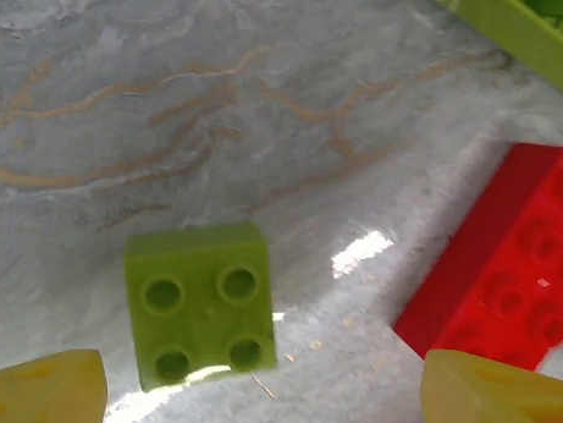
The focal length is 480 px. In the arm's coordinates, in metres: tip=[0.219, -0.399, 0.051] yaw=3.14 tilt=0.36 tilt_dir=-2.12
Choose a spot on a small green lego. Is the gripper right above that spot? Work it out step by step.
Small green lego: pixel (203, 307)
Going straight down, the gripper lands at: (251, 346)
Gap right in the picture ~ -0.010 m
Gap up in the picture ~ 0.010 m
Picture right, in the arm's axes = (cos(yaw), sin(yaw)) = (cos(3.14), sin(3.14)) = (-1.000, 0.002)
Picture up, in the arm's axes = (-sin(yaw), cos(yaw)) = (-0.002, -1.000)
Move = gap right * picture right + gap up * picture up = -0.010 * (-1.000, 0.002) + 0.010 * (-0.002, -1.000) = (0.010, -0.010) m
Goal = tip + move = (0.219, -0.399) + (0.010, -0.010) = (0.229, -0.409) m
Distance to move = sqrt(0.010**2 + (-0.010)**2) = 0.014 m
Lined up (within 0.02 m)? 0.014 < 0.02, so yes
